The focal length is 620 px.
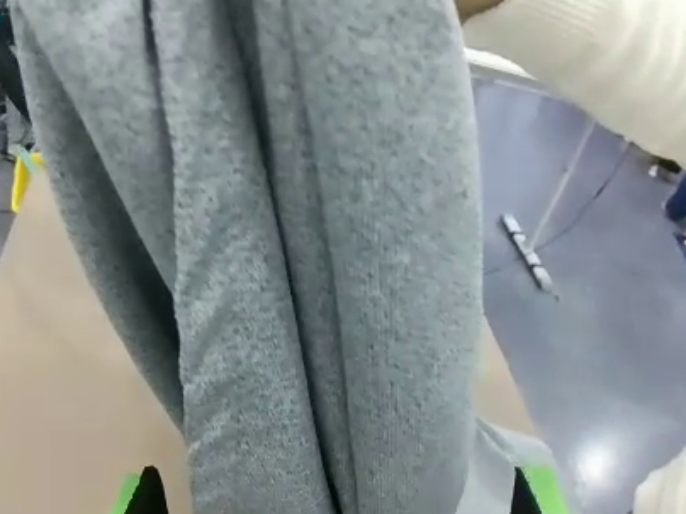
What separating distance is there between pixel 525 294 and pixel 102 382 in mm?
2026

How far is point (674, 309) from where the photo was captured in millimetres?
2537

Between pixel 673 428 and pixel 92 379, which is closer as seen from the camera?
pixel 92 379

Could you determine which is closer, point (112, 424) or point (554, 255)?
point (112, 424)

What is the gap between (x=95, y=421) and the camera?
1.673ft

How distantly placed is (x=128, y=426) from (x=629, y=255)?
110.62 inches

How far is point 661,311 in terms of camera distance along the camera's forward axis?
250.6cm

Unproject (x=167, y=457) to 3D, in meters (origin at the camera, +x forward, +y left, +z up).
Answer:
(0.501, 0.154, -0.172)

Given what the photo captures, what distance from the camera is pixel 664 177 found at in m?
3.689

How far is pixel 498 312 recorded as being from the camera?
7.255 ft

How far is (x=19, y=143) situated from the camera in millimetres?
2151

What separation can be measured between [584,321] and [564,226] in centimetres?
71.2

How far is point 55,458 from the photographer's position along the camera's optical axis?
468mm

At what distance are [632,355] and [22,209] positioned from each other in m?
2.183

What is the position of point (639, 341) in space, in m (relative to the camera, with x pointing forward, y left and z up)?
(2.284, -1.203, -0.326)

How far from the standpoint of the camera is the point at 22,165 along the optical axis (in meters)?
1.921

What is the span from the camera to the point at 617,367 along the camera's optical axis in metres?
2.132

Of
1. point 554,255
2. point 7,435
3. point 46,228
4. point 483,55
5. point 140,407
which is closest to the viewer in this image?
point 7,435

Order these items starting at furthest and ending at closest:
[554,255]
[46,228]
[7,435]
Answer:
[554,255] → [46,228] → [7,435]

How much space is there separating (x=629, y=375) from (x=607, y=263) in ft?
2.417

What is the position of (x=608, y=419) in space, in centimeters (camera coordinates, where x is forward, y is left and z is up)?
(190.4, -90.4, -53.9)

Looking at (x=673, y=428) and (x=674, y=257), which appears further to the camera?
(x=674, y=257)

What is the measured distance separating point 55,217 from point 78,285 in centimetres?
13.3
